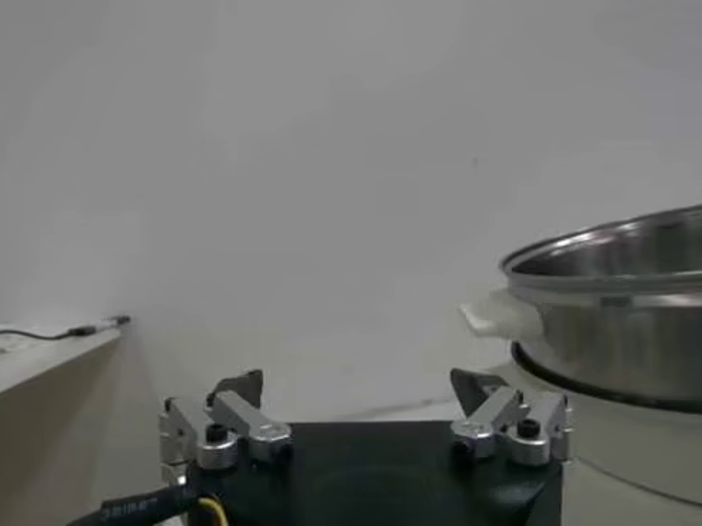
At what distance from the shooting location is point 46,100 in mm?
666

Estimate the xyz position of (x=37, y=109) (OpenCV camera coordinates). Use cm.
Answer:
(-46.0, -22.5, 66.8)

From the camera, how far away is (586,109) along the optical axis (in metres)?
0.637

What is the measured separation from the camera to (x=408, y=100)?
0.645 m

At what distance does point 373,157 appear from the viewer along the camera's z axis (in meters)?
0.654

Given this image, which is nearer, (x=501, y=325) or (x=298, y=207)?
(x=501, y=325)

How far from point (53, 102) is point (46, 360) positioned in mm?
378

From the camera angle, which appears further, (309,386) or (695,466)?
(309,386)

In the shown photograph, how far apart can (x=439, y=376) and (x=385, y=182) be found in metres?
0.288

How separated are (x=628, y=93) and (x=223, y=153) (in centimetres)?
55.3

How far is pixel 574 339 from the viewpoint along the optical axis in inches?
11.54

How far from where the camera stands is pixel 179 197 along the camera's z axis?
67.1cm

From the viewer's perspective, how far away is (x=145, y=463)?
0.711 meters

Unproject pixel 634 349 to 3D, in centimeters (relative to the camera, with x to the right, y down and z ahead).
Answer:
(15.4, 4.7, 25.9)

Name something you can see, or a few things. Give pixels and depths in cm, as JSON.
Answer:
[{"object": "steamer", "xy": [672, 322], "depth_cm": 24.2}]

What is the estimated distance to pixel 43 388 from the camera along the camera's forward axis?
0.706 metres

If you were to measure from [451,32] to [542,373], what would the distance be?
493mm

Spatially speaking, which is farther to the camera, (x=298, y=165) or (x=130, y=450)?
(x=130, y=450)
